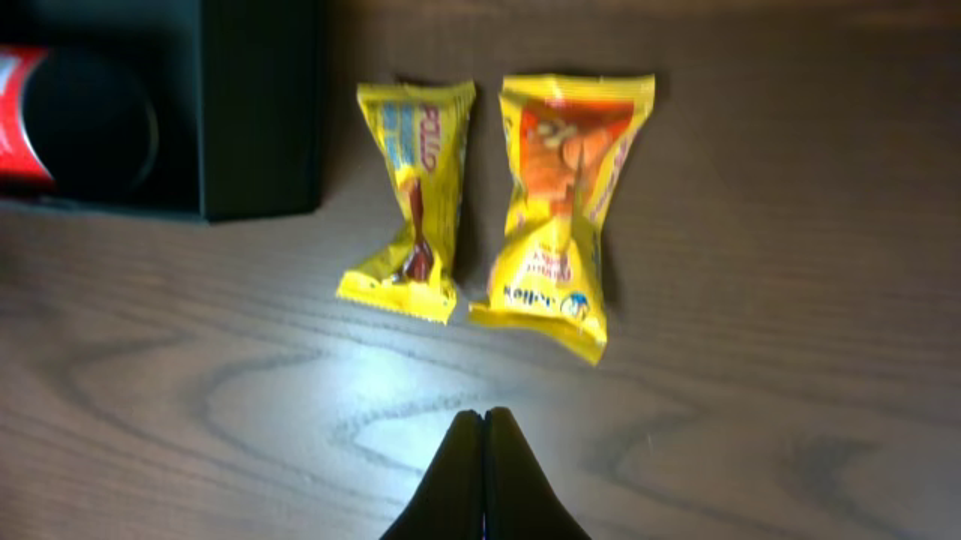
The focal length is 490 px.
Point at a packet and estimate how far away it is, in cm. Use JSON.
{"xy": [575, 117], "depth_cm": 20.2}
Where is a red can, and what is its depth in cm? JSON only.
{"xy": [78, 119], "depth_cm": 22.1}
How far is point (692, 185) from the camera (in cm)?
22.1
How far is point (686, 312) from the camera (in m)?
0.229
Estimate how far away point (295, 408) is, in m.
0.276
